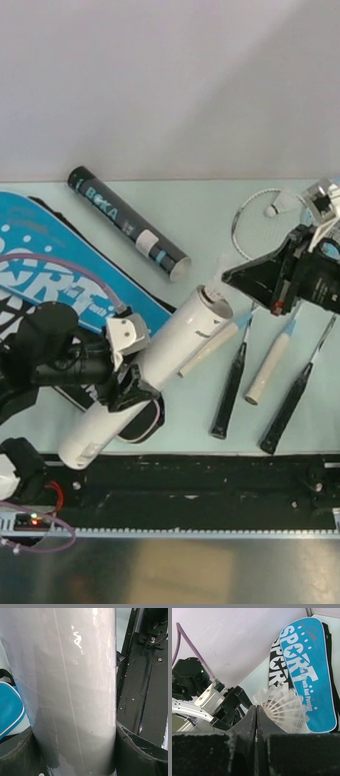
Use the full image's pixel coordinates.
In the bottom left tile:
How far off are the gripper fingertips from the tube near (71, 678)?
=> approx. 3 inches
